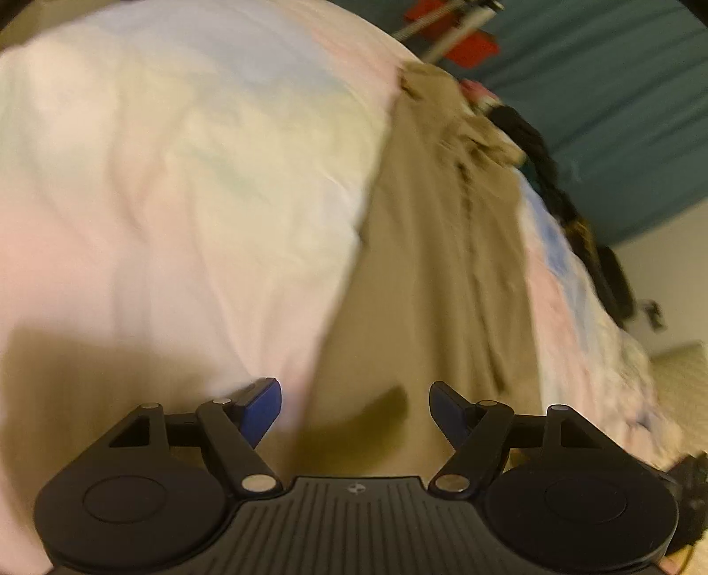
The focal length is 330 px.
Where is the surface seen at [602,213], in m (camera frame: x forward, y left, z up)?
(1.657, -1.599, 0.598)

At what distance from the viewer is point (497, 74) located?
128.5 cm

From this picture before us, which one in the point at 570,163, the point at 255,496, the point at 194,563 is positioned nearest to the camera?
the point at 194,563

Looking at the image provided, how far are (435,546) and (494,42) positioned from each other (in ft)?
5.170

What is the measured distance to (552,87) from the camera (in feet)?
3.987

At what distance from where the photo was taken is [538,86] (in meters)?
1.247

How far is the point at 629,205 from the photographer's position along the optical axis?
1513mm

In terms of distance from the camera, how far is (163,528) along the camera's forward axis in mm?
42

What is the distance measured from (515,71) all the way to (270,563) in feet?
6.265

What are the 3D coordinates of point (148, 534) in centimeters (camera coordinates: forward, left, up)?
(4.0, 3.7, -4.1)

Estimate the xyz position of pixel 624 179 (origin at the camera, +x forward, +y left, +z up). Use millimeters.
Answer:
(1403, -1629, 765)

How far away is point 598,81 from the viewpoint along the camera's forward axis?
1.061m

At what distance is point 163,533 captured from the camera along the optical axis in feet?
0.134

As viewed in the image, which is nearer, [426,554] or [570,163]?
[426,554]

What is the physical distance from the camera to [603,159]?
138.5cm

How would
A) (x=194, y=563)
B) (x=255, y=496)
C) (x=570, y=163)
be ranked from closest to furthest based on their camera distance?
(x=194, y=563) < (x=255, y=496) < (x=570, y=163)

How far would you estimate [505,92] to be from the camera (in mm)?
1346

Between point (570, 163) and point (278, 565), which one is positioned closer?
point (278, 565)

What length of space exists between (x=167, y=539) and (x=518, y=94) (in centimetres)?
194.2

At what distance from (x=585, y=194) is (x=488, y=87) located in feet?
2.950

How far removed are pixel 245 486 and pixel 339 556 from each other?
27 millimetres

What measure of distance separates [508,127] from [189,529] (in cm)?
159.9

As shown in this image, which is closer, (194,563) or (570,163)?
(194,563)
